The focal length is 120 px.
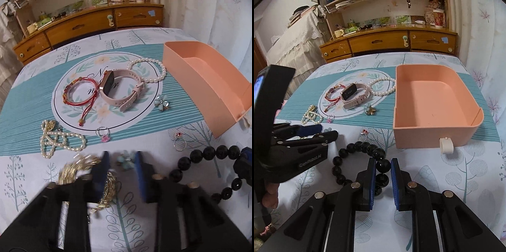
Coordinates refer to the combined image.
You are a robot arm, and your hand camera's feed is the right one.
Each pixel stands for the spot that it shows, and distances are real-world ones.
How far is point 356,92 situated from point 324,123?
122 millimetres

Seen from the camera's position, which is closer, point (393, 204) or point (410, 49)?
point (393, 204)

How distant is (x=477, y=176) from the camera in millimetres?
152

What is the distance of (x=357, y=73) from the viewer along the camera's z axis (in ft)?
1.308

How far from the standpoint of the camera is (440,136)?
0.177m

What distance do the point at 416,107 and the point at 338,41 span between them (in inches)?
46.91

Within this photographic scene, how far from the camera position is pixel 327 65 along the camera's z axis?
0.579m

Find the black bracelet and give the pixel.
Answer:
(358, 164)

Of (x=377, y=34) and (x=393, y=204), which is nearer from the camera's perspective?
(x=393, y=204)

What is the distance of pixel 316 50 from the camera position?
1109 mm

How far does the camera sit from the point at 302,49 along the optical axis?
3.239 ft

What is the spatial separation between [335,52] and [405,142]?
4.309 feet

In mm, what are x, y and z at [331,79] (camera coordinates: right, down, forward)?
(-196, -192, 431)

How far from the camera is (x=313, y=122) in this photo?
0.289 metres

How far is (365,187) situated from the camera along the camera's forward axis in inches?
3.02

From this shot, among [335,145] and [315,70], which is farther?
[315,70]

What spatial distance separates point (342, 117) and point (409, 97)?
0.170m

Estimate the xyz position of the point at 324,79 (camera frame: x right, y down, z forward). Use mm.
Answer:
(-238, -205, 451)
